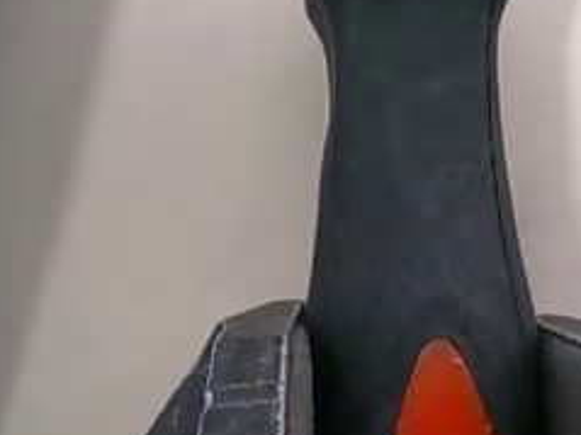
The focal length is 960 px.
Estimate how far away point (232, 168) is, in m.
0.113
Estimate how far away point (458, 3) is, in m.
0.091
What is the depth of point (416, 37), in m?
0.091
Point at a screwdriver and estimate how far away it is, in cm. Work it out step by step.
Pixel: (424, 339)
Opposite edges: (321, 190), (506, 183)
Span in pixels = √((506 - 321)² + (190 - 183)²) = 185 px
True span ≈ 1.8 cm
Distance = focal length · true span / span in pixels = 960 · 1.8 / 185 = 9.3 cm
